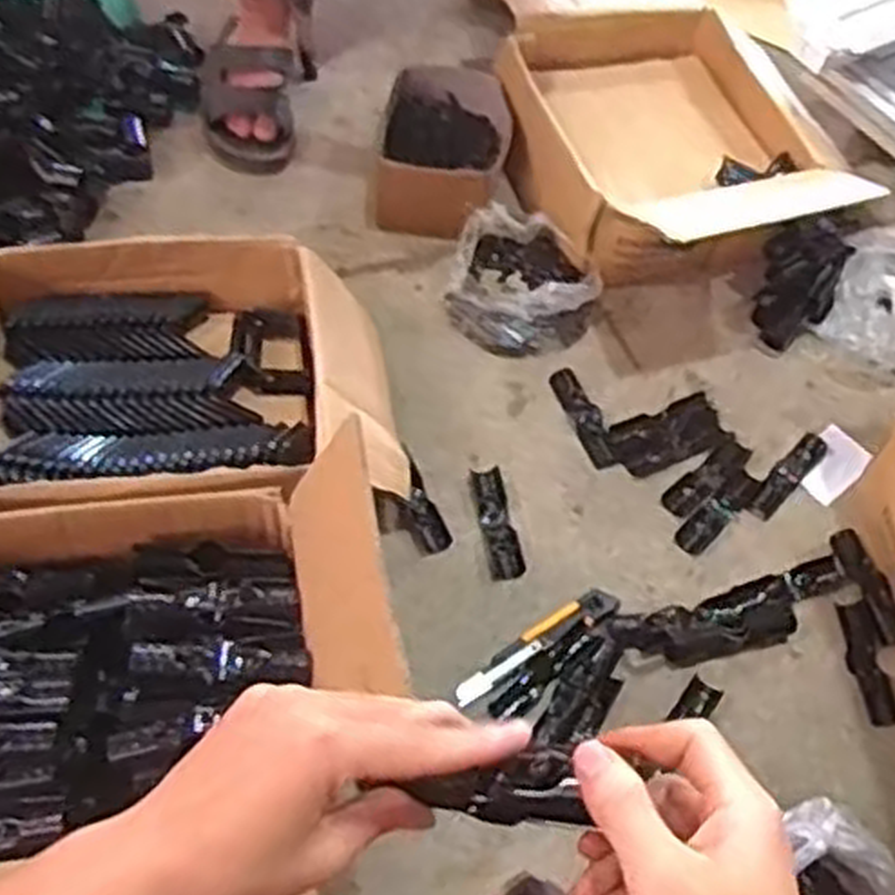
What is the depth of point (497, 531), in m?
1.092
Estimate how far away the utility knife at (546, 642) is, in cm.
102.1
